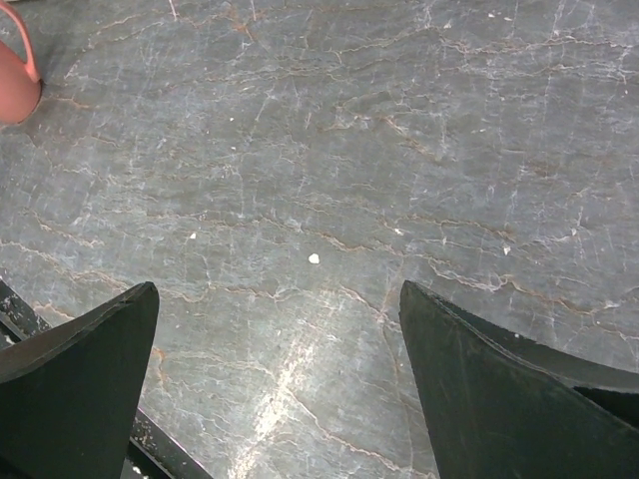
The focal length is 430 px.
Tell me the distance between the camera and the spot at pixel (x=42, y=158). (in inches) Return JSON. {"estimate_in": 15.7}
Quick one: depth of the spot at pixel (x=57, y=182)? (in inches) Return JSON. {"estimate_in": 15.1}
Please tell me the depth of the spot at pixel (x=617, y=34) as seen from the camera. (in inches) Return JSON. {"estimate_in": 10.1}
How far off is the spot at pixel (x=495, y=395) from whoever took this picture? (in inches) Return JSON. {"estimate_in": 3.4}
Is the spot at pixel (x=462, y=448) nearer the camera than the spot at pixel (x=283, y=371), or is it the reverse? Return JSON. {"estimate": "spot at pixel (x=462, y=448)"}
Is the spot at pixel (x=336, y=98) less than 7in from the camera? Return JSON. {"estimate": false}
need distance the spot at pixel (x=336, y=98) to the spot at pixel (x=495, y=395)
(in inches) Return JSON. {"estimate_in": 10.1}
